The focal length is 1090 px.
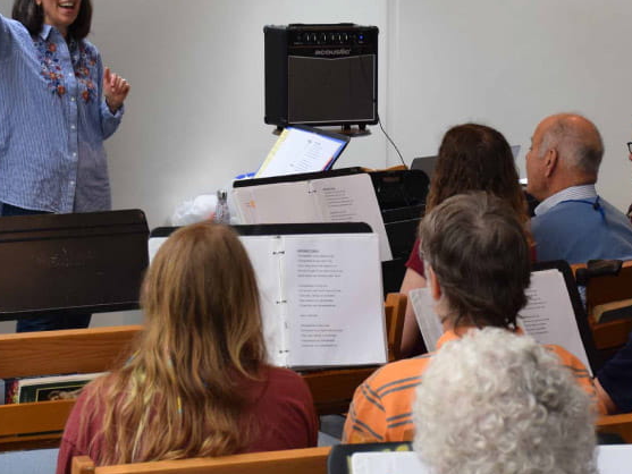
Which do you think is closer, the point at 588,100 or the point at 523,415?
the point at 523,415

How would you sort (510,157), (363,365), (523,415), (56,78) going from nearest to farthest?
(523,415) < (363,365) < (510,157) < (56,78)

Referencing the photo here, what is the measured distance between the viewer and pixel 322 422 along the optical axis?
3.31 meters

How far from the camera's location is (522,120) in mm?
6269

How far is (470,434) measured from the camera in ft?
3.65

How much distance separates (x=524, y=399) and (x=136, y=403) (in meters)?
0.85

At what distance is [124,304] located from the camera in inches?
118

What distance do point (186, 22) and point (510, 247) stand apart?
3.65 metres

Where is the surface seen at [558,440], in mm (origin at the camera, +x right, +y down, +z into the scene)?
(251, 211, 1120)

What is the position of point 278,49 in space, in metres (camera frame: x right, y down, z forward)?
(-0.17, -0.85, 4.95)

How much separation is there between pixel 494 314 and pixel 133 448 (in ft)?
2.27

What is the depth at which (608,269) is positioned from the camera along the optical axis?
2805 mm

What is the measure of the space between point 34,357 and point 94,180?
1984mm

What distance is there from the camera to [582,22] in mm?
6207

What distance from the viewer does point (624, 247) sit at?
3138mm

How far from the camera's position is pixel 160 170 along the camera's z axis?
5.21m

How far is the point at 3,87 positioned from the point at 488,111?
3262 millimetres

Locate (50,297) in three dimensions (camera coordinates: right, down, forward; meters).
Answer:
(-0.71, 0.16, 2.94)

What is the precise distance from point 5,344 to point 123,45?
2936mm

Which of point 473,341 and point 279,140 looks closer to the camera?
point 473,341

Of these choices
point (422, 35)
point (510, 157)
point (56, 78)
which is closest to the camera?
point (510, 157)

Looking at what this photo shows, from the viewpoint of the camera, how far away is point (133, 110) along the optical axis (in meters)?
4.97

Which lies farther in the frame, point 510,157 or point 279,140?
point 279,140
